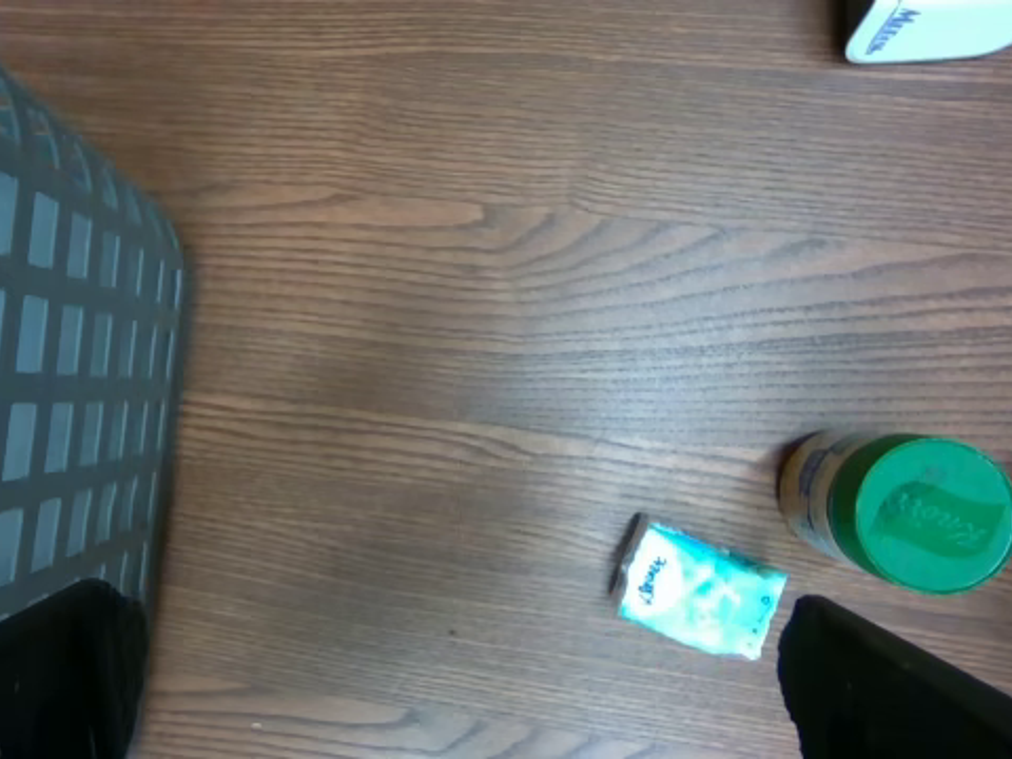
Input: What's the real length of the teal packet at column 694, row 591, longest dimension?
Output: 0.077 metres
